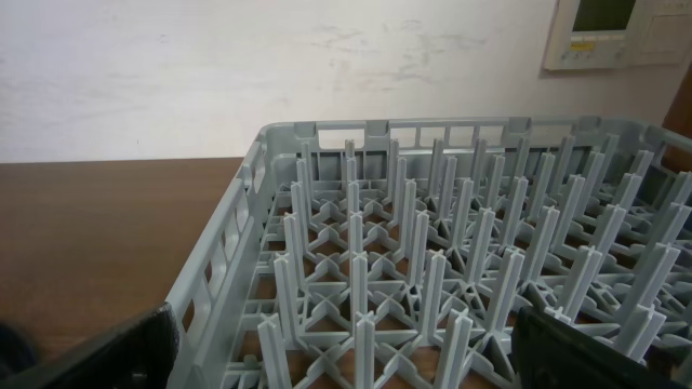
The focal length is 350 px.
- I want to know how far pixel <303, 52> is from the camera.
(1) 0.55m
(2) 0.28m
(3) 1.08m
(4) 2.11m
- 1
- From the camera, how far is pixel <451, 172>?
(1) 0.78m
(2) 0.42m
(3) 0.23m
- 2
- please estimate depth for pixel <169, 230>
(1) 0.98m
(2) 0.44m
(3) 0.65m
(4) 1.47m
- 2
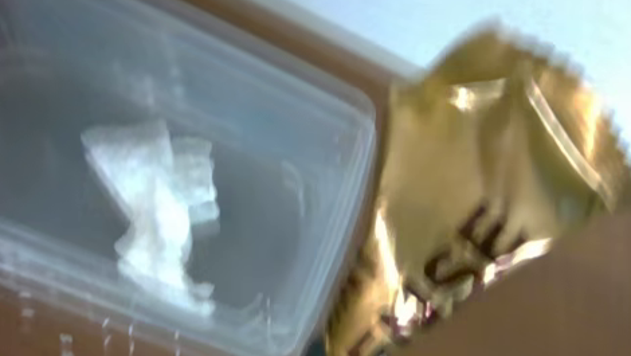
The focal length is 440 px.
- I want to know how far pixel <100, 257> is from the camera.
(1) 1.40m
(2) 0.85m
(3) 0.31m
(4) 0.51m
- 3
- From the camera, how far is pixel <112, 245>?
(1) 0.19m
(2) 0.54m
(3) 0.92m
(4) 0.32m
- 4
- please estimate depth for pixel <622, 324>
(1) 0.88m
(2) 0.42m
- 2
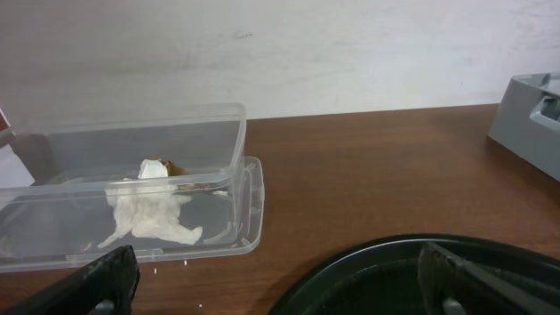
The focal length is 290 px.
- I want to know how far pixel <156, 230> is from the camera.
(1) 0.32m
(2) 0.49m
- 1
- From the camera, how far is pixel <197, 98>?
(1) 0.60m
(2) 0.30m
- 1
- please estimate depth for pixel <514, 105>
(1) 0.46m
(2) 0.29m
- 1
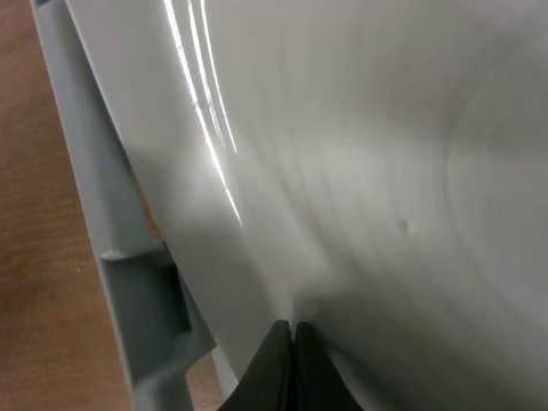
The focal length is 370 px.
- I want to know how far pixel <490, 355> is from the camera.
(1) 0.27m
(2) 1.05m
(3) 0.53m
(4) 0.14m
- 4
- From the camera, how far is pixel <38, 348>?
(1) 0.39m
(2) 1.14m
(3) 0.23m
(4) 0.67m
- 3
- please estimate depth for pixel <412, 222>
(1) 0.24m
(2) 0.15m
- 2
